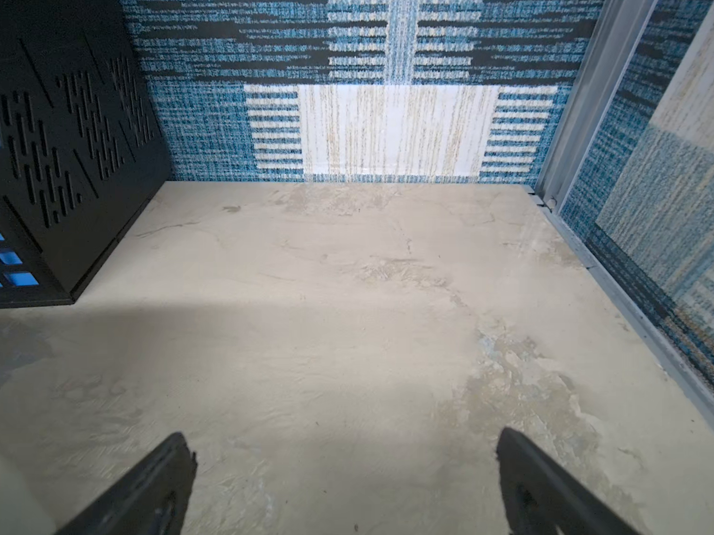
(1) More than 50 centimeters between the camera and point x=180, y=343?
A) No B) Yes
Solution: A
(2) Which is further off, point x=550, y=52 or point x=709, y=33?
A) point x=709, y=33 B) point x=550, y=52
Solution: B
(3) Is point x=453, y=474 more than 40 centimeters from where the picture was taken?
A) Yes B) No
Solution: B
